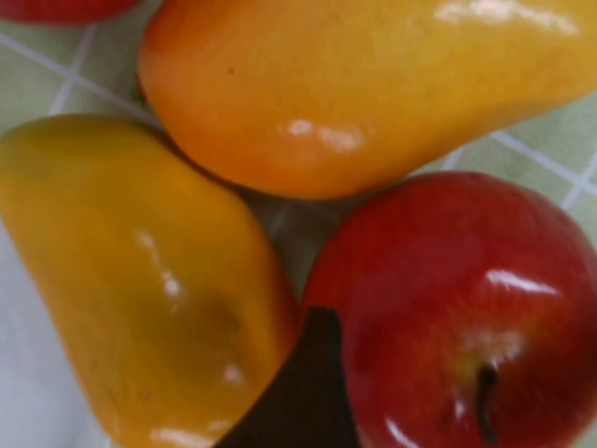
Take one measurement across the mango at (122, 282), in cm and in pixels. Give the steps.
True size ≈ 6.2 cm
Opposite edges: (51, 316), (255, 220)
Apparent size = √((255 - 51)² + (316 - 220)²) = 225 px
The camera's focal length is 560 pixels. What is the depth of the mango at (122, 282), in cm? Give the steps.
Distance = focal length · true size / apparent size = 560 · 6.2 / 225 = 15.4 cm
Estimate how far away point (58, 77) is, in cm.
18.6
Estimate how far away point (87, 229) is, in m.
0.144
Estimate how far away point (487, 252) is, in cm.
12.6
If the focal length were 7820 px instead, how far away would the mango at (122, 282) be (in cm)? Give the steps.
Distance = focal length · true size / apparent size = 7820 · 6.2 / 225 = 215.5 cm
